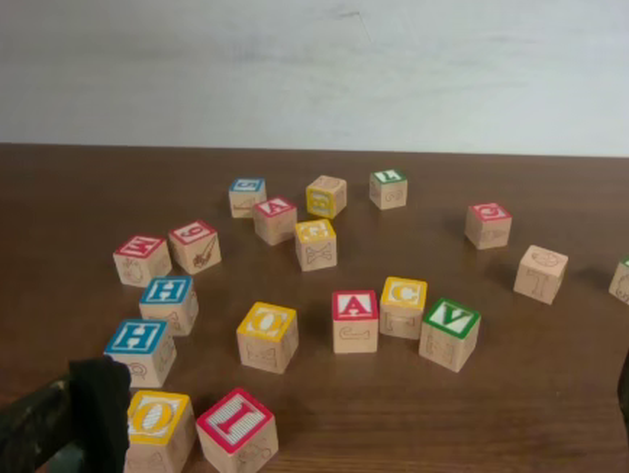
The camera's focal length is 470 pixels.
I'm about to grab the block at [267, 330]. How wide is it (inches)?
1.6
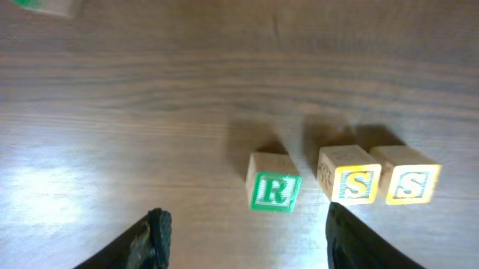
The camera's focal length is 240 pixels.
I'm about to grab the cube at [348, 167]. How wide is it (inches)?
1.6
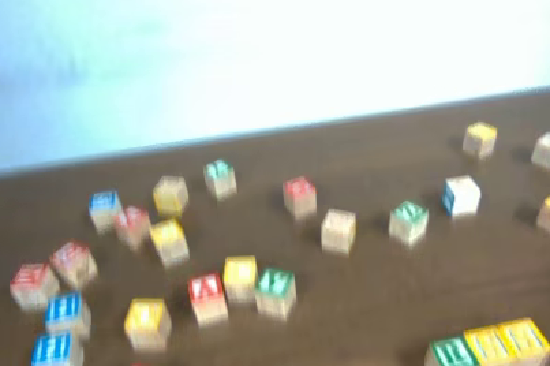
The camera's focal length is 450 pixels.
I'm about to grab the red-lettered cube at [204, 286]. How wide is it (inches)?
1.2
